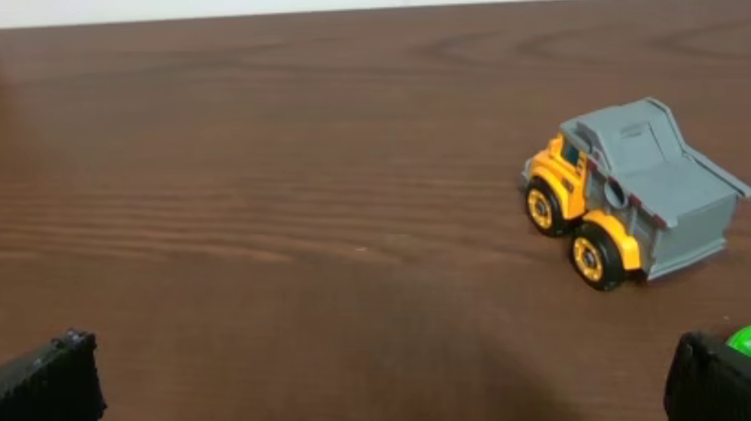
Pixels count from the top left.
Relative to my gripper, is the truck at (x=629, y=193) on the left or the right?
Right

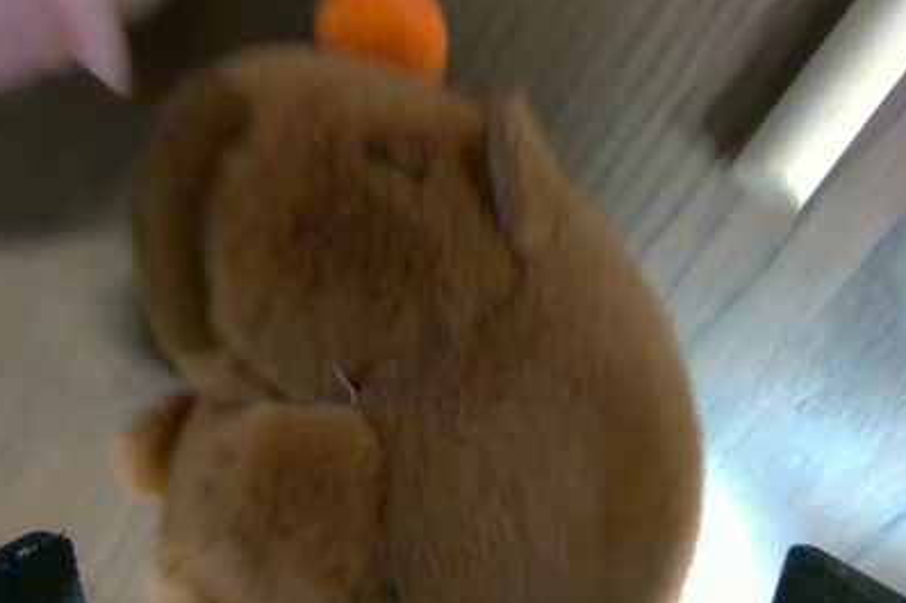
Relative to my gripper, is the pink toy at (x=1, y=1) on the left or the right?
Left

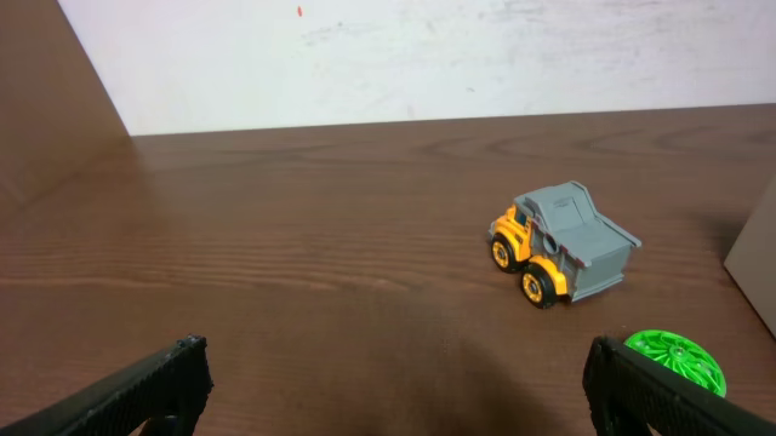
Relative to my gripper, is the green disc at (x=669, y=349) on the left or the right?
Right

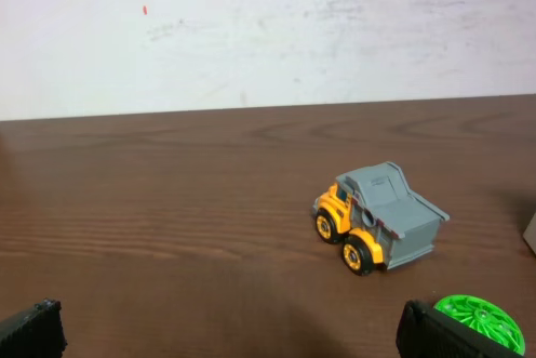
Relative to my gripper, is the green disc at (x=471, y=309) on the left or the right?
Right

